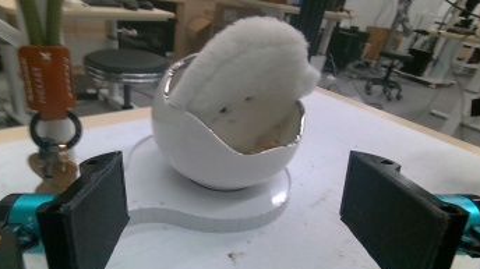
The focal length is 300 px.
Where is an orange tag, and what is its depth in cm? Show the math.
Pixel: (43, 60)
Endpoints: (42, 46), (53, 119)
Span in the image = √((53 − 42)² + (119 − 46)²) = 74 px
True span ≈ 4.1 cm
Distance from the camera = focal length × true span ÷ span in the image = 300 × 4.1 ÷ 74 = 16.6 cm
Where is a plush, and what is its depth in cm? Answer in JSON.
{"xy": [247, 77], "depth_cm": 22.1}
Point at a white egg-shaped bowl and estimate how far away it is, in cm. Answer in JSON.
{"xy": [225, 170], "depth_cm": 23.9}
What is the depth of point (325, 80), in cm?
351.1
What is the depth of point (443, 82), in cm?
361.2
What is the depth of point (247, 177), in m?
0.248
